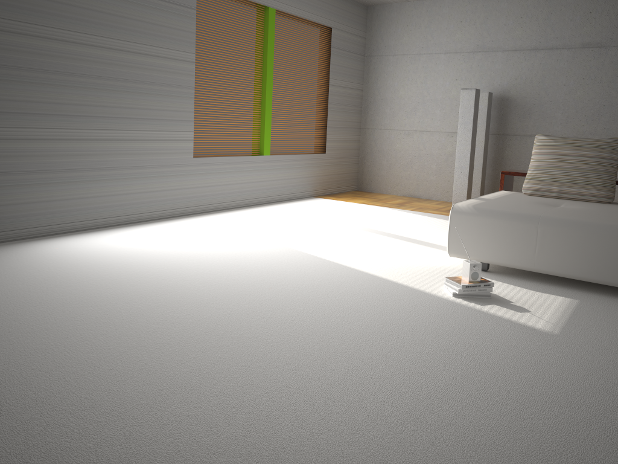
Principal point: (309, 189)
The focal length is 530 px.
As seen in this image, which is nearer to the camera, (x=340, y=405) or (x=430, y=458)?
(x=430, y=458)

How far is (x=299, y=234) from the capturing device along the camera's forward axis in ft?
17.7

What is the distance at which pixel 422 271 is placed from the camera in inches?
165

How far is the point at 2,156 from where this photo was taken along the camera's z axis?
14.4ft

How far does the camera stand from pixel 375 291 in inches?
143

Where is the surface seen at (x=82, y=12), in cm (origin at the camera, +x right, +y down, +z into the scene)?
(-205, -160, 483)

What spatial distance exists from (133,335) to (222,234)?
2546mm

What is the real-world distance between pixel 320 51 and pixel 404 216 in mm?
2973

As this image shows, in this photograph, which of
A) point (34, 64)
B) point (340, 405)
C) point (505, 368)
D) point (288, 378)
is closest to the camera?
point (340, 405)

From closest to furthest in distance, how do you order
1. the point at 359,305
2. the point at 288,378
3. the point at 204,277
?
the point at 288,378 < the point at 359,305 < the point at 204,277

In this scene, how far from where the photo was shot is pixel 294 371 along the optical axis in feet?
7.83

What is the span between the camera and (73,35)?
479 centimetres

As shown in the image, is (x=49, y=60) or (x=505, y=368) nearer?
(x=505, y=368)

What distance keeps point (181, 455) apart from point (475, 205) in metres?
3.17

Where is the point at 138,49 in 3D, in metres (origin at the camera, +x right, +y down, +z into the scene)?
(-1.71, -1.41, 5.36)

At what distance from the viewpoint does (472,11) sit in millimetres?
8019

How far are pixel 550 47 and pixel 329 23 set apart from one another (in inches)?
125

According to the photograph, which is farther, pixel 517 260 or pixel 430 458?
pixel 517 260

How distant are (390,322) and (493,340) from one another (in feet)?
1.85

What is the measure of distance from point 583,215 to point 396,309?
1787mm

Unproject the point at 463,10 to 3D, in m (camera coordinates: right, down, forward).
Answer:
(2.34, -2.71, 8.10)

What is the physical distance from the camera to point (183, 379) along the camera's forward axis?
227 cm

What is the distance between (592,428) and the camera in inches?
80.1
